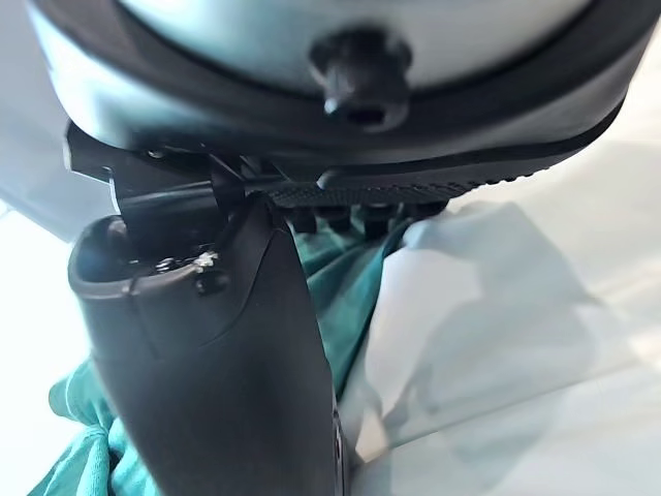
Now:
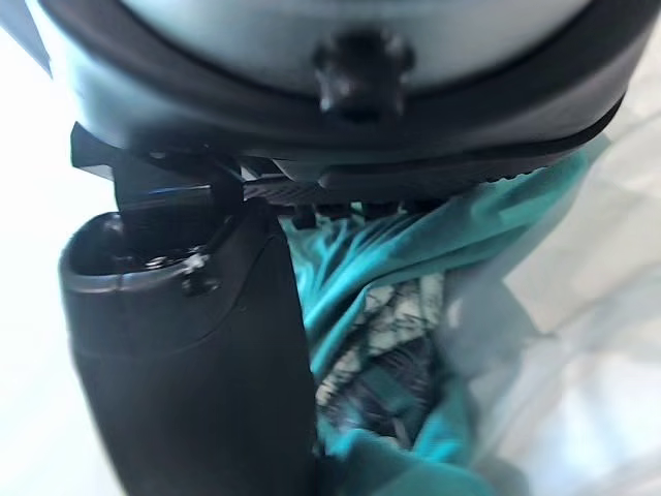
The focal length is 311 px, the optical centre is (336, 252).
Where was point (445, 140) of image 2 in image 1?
on the gripper
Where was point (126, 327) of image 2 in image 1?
on the gripper
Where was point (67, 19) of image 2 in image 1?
on the gripper
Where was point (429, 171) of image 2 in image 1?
on the gripper
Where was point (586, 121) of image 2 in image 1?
on the gripper
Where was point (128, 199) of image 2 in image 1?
on the gripper
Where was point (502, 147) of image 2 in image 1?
on the gripper
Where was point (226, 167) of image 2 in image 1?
on the gripper
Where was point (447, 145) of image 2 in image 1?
on the gripper
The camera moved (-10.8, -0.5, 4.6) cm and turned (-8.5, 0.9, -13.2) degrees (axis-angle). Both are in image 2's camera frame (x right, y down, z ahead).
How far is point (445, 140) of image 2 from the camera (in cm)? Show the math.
Same point in image 1: it moves with the camera, so can't triangulate
Depth by eye ≈ 5.6 cm
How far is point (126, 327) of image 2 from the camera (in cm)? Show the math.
Same point in image 1: it moves with the camera, so can't triangulate
Depth by eye ≈ 4.5 cm
